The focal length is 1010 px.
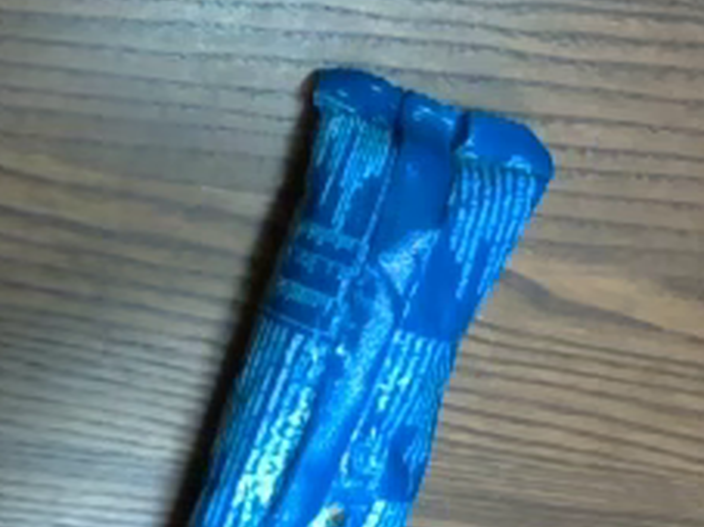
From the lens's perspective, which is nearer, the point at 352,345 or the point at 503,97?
the point at 352,345

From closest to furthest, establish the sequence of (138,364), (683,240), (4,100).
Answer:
(4,100), (138,364), (683,240)

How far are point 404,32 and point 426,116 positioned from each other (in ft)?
0.07

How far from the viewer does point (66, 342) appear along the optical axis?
248 millimetres

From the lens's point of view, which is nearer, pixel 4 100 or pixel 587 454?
pixel 4 100

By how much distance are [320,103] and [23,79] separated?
0.07m

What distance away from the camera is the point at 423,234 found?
0.777 feet

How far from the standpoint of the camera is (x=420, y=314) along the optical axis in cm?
24.0

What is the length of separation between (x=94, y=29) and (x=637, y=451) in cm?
19.5

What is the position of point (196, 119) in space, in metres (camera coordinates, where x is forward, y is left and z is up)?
(0.242, 0.037, 0.034)

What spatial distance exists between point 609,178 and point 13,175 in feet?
0.51

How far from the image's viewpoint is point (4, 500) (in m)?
0.26

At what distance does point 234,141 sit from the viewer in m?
0.24

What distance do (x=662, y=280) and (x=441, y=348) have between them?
0.08 m

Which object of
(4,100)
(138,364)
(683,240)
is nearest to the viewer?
(4,100)

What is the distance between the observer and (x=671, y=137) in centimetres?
27.7

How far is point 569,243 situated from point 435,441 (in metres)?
0.07

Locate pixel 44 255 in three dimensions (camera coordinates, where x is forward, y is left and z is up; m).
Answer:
(0.241, 0.074, 0.002)

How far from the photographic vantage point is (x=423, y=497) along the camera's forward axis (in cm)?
28.8

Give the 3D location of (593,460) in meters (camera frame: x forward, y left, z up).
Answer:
(0.300, -0.071, -0.058)

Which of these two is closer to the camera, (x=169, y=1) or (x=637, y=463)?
(x=169, y=1)

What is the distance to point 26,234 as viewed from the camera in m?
0.24

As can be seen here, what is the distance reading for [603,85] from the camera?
26.7 cm
